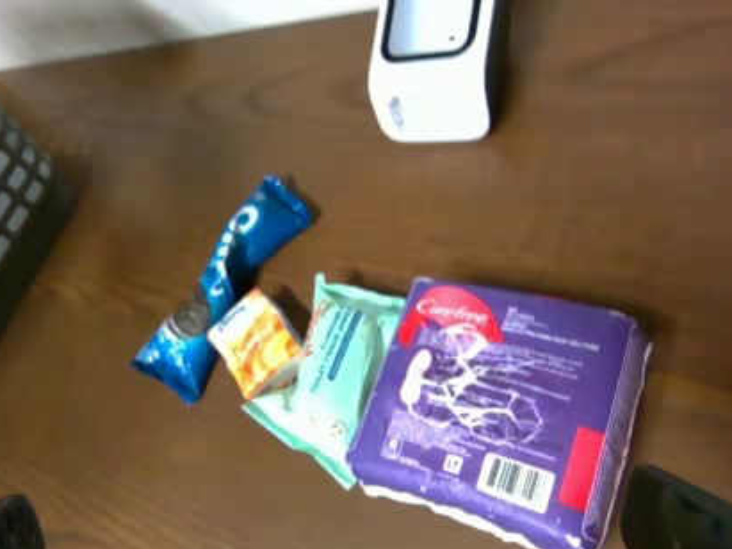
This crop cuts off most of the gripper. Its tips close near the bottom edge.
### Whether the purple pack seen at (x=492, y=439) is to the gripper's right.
yes

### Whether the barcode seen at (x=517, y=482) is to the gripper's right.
yes

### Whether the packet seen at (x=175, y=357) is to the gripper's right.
no

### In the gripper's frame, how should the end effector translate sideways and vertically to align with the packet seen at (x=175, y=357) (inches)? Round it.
The alignment correction needed for the packet seen at (x=175, y=357) in the tool frame is 4 inches to the left and 5 inches down.

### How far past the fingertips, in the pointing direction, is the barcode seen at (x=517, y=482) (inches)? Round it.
That'd be 5 inches.

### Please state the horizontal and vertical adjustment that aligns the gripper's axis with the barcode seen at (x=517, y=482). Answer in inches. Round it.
Aligning the claw with the barcode seen at (x=517, y=482) in the gripper frame takes 4 inches to the right and 4 inches down.

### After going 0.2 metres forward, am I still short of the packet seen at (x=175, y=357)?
yes

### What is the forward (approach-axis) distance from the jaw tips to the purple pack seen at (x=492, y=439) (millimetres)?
Looks like 156 millimetres.

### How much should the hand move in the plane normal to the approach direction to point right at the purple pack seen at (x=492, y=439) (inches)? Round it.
The gripper should go 3 inches to the right and 4 inches down.

